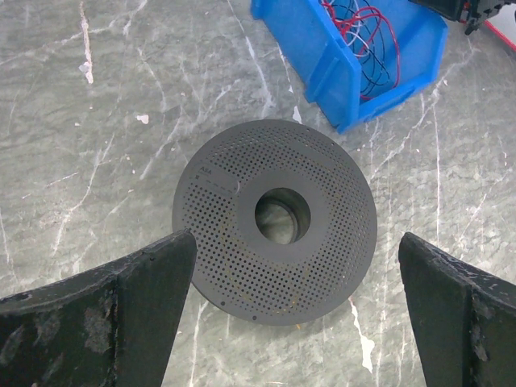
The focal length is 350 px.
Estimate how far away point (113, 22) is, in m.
0.398
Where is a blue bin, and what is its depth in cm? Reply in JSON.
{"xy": [319, 54], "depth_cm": 38.7}
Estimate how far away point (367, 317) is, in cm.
40.1
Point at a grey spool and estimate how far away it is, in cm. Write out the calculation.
Location: (276, 284)
Endpoints: (241, 124), (311, 319)
Size in the image = sqrt((311 - 241)^2 + (319 - 124)^2) = 207 px
Physical size ≈ 19.6 cm
Depth = focal length * physical size / size in the image = 350 * 19.6 / 207 = 33.1 cm
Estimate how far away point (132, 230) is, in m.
0.347
